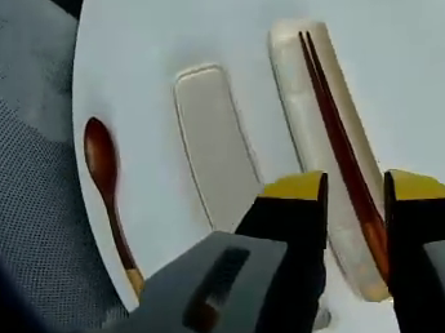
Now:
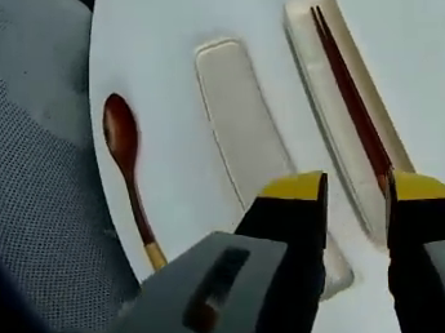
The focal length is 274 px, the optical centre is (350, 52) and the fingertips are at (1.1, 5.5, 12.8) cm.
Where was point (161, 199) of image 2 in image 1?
[141, 222]
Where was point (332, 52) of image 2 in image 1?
[318, 82]
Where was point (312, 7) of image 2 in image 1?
[301, 32]
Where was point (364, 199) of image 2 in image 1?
[343, 242]
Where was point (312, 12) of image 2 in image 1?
[301, 38]
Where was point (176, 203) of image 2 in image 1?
[154, 227]
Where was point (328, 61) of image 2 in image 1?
[314, 92]
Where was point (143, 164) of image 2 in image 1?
[123, 189]
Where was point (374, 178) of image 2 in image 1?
[355, 220]
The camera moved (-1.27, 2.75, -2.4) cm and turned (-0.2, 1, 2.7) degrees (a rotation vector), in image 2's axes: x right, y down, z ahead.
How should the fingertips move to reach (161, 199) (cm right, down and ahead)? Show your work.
Same point in image 1: (141, 222)
Lens distortion: too large to triangulate
Estimated depth ≈ 16.0 cm
Right of the camera ≈ -15.5 cm
Down from the camera ≈ 12.1 cm
From the fingertips = (right, down, depth) − fingertips = (-15.5, 12.1, 16.0) − (1.1, 5.5, 12.8) = (-16.6, 6.6, 3.2) cm
Is that point where the fingertips would close? no
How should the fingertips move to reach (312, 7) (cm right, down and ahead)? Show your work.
Same point in image 1: (301, 32)
Lens distortion: small
Without the rotation = (301, 32) rotated by (0.2, -1, -2.7) degrees = (295, 33)
Parallax in y = 33 − 7 = 26 px
Pixels from centre = 33 − 52 = -19 px
Depth = (focal length × move down − pixels from centre × move ahead) / parallax = (274 × 2.75 − (-19) × (-2.4)) / 26 = (753.5 − 45.6) / 26 = 707.9 / 26 = 27.2 cm
Right of the camera = (x − centre x) × depth / focal length = (312 − 350) × 27.2 / 274 = -3.8 cm
Down from the camera = (y − centre y) × depth / focal length = (7 − 52) × 27.2 / 274 = -4.5 cm
From the fingertips = (right, down, depth) − fingertips = (-3.8, -4.5, 27.2) − (1.1, 5.5, 12.8) = (-4.9, -10.0, 14.4) cm
Is that point where the fingertips would close? no
